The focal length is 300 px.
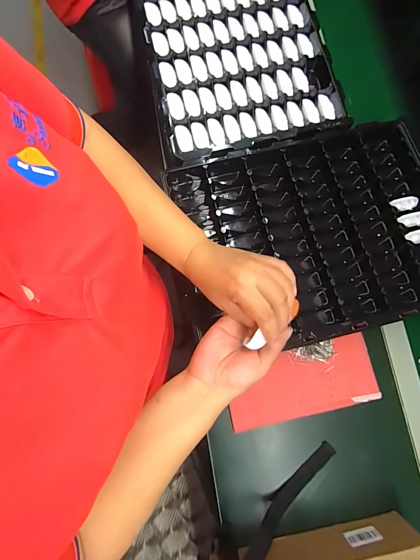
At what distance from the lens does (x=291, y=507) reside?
1.704 ft

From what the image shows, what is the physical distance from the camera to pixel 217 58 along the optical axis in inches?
23.22

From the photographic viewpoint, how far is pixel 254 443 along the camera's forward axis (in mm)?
534

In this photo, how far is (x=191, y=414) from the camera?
318 millimetres

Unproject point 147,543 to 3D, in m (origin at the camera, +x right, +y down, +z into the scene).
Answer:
(-0.209, 0.881, 1.044)

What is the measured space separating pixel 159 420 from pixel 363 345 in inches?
16.40

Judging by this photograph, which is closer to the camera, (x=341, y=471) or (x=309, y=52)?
(x=341, y=471)

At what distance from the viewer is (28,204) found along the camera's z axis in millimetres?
184

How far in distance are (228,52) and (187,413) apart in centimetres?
65.6

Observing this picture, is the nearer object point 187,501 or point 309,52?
point 309,52

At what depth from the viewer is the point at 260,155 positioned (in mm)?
533

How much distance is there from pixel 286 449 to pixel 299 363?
14.6 centimetres

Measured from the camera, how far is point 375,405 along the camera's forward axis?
0.54 meters

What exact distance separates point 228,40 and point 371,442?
2.627 ft

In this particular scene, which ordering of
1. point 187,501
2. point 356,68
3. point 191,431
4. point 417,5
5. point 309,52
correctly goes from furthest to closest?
point 187,501
point 356,68
point 417,5
point 309,52
point 191,431

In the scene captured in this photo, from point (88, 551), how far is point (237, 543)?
1.118 feet

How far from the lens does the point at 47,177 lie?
198mm

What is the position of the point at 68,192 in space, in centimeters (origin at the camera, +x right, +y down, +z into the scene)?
(-9.8, -6.1, 20.7)

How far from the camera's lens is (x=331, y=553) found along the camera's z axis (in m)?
0.46

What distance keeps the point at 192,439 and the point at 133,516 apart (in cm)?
8.4

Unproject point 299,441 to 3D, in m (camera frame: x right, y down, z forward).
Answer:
(0.154, 0.277, 0.534)

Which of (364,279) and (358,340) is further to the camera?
(358,340)

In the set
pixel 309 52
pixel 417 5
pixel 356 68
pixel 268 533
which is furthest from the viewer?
pixel 356 68
